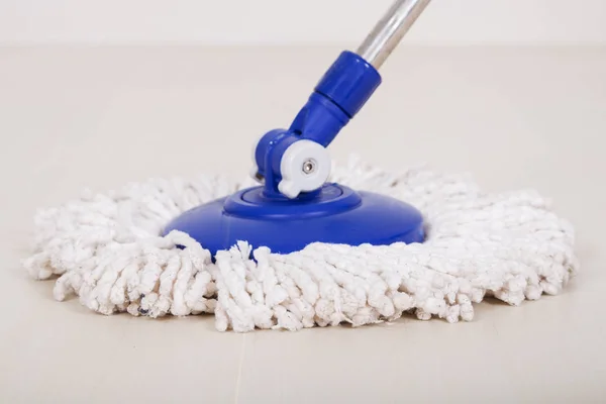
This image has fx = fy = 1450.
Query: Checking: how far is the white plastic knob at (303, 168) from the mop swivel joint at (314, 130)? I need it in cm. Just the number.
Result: 2.8
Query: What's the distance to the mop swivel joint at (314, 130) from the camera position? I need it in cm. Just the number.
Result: 88.5
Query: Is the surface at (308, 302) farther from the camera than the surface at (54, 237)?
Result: no
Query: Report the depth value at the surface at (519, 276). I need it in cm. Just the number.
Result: 83.1
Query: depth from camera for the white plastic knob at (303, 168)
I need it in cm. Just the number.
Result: 87.0
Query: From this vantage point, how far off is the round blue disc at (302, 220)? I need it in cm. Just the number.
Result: 86.0
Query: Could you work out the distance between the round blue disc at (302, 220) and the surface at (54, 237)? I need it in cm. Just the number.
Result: 16.4
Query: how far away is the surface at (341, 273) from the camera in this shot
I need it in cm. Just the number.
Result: 80.2
